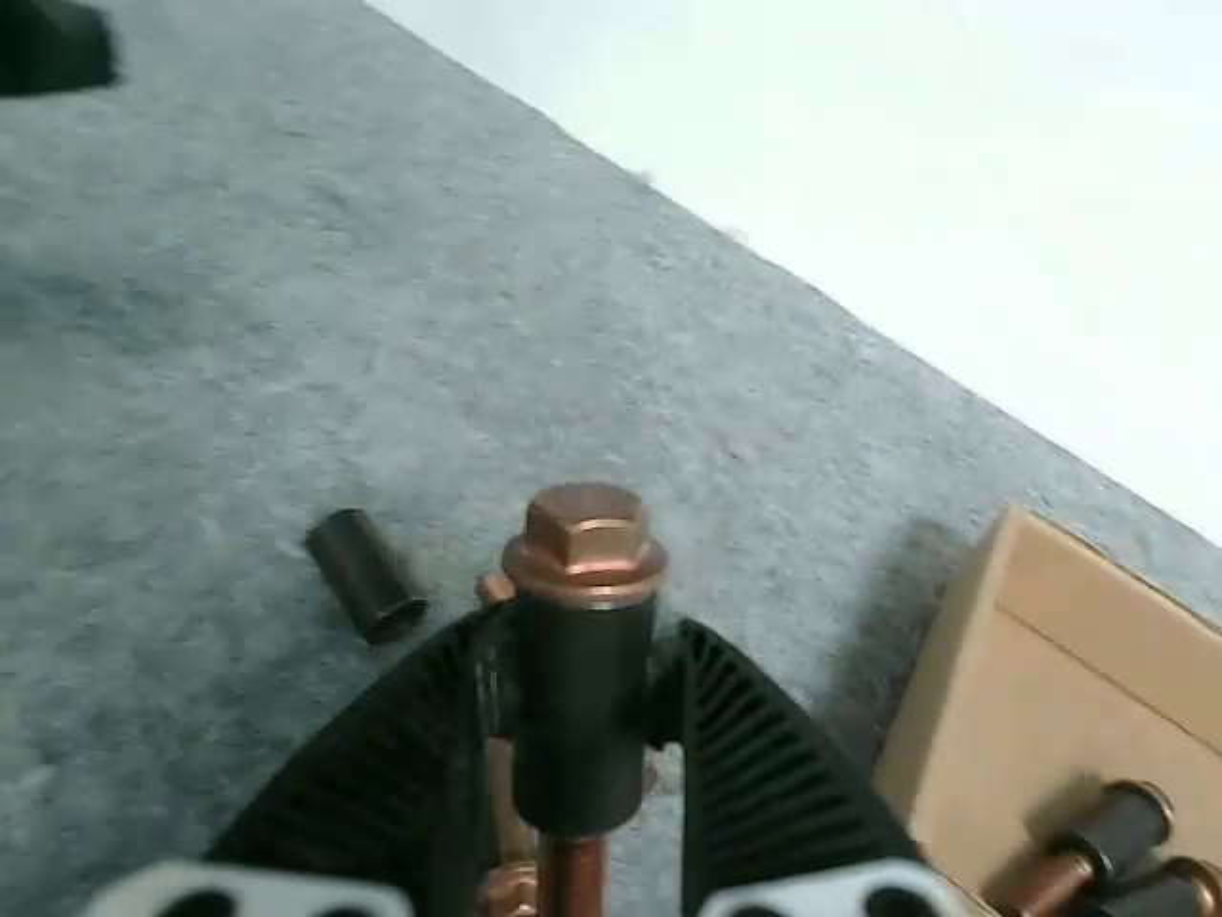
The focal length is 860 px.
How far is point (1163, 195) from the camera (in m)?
0.371
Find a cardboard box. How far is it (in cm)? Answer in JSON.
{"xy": [1062, 679], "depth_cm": 30.5}
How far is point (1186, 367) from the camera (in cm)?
39.7
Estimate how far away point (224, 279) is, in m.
0.302
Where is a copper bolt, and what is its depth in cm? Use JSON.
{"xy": [583, 553], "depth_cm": 10.8}
